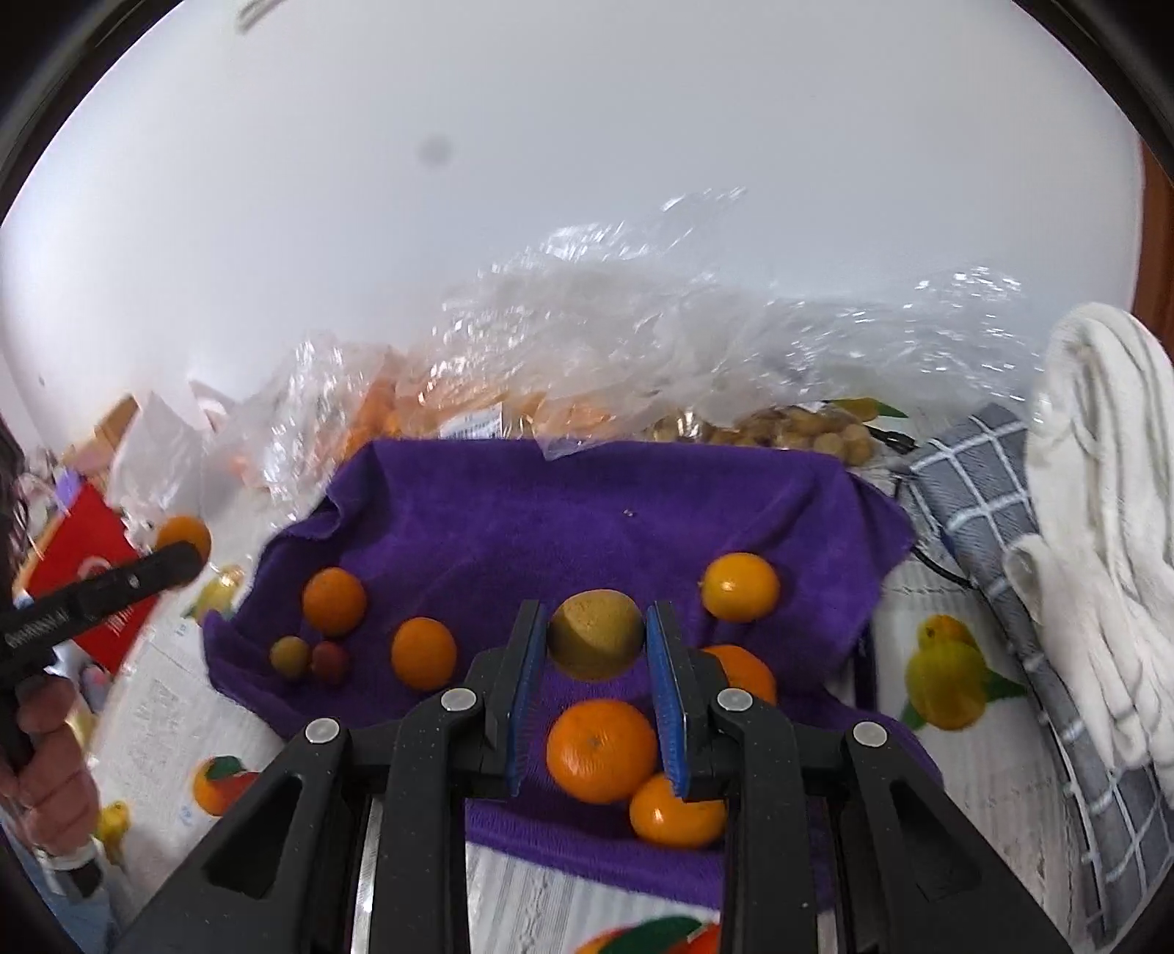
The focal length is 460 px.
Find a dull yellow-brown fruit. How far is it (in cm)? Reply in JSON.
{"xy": [596, 632], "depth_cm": 11.1}
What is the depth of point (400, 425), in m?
0.319
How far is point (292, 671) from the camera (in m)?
0.194
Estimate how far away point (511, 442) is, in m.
0.280
